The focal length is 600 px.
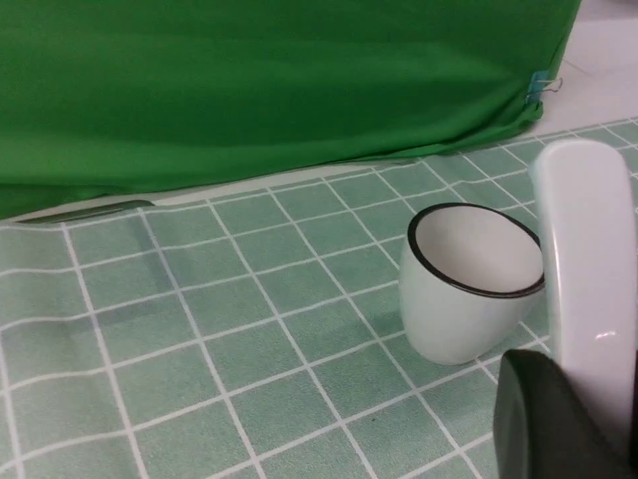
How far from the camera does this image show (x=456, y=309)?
297mm

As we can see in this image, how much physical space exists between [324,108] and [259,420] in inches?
9.94

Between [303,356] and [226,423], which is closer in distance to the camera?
[226,423]

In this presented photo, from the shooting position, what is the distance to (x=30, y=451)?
0.890 feet

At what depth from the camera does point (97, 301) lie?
35.0 cm

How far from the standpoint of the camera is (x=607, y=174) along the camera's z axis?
0.103 meters

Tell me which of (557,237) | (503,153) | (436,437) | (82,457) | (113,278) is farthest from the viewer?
(503,153)

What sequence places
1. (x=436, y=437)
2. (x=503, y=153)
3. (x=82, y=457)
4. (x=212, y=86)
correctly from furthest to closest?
(x=503, y=153), (x=212, y=86), (x=436, y=437), (x=82, y=457)

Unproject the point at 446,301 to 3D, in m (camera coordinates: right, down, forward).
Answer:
(0.064, 0.031, 0.296)

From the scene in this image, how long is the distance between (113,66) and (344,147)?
0.631 feet

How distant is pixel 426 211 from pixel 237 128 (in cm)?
17.2

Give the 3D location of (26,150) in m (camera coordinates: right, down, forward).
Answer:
(-0.178, -0.055, 0.377)

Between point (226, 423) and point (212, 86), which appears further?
point (212, 86)

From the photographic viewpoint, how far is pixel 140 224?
0.405 metres

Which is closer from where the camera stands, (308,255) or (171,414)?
(171,414)

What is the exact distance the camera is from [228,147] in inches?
17.60

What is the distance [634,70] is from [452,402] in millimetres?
639

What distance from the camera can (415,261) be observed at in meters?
0.302

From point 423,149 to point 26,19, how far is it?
0.320 meters

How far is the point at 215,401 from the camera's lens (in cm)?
31.0

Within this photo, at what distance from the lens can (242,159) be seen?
45.6 centimetres

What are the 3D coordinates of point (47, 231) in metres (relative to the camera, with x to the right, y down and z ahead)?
(-0.170, -0.005, 0.386)

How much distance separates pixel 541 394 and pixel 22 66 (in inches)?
13.67
